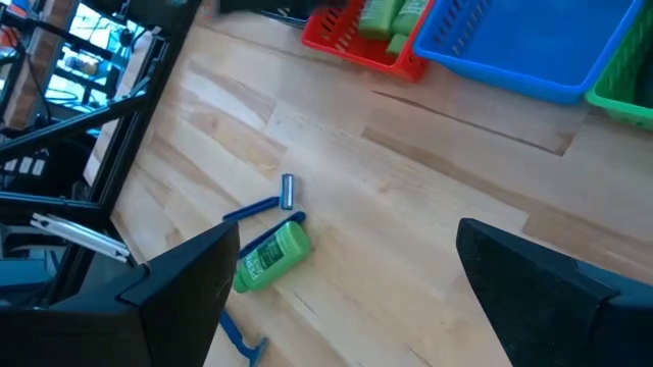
Question: Must the jaws be moved left so they line up with the blue basket seen at (534, 46)? (Y/N)
Answer: N

Question: Distance the end effector must still advance to draw level with the blue basket seen at (534, 46)? Measure in cm. Digits only.
Answer: 16.7

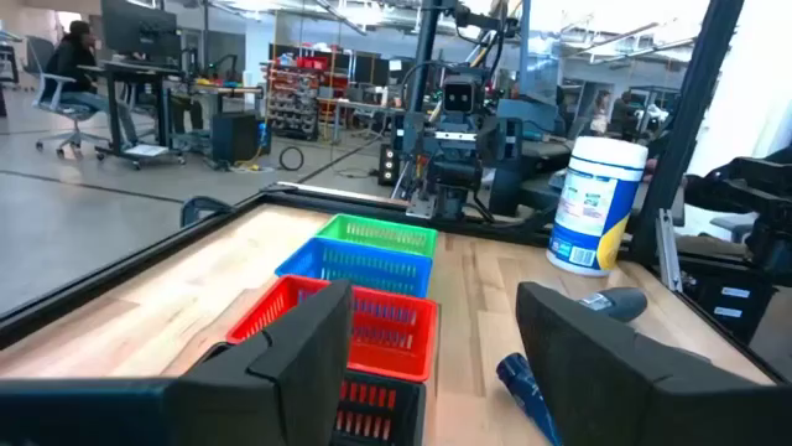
Question: Must the jaws be moved left so they line up with the blue basket seen at (386, 270)? (Y/N)
Answer: Y

Question: Distance the end effector must still advance to draw level with the blue basket seen at (386, 270)? Measure in cm. Digits only.
Answer: 28.7

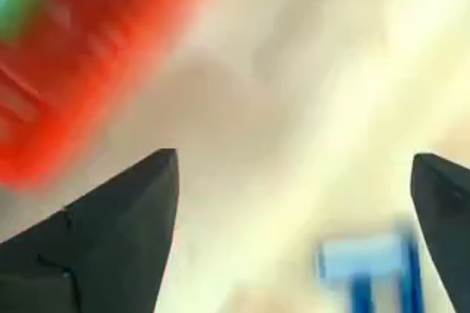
Question: Must the jaws be moved left so they line up with the red basket seen at (3, 100)? (Y/N)
Answer: Y

Question: Distance the end effector must still advance to draw level with the red basket seen at (3, 100)? Measure in cm. Digits only.
Answer: 5.4

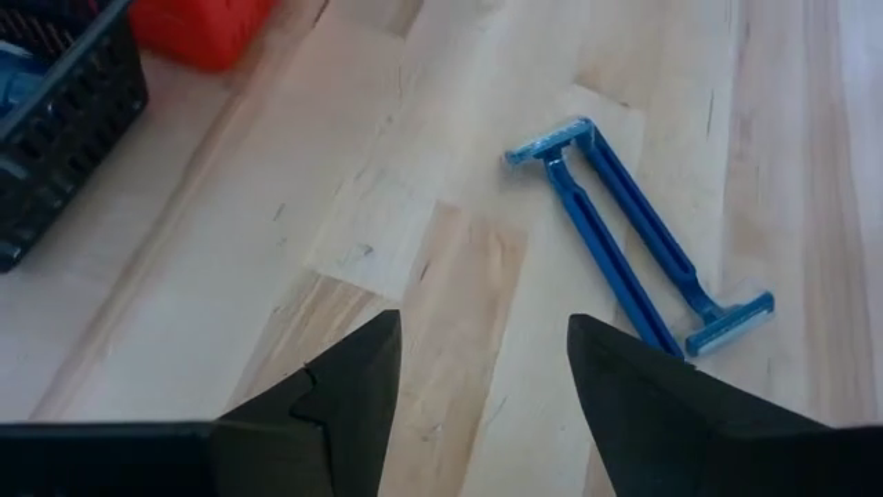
Question: Must the jaws be moved left so they line up with the red basket seen at (200, 32)? (Y/N)
Answer: Y

Question: Distance the end effector must still advance to draw level with the red basket seen at (200, 32)? Measure in cm. Digits only.
Answer: 11.2

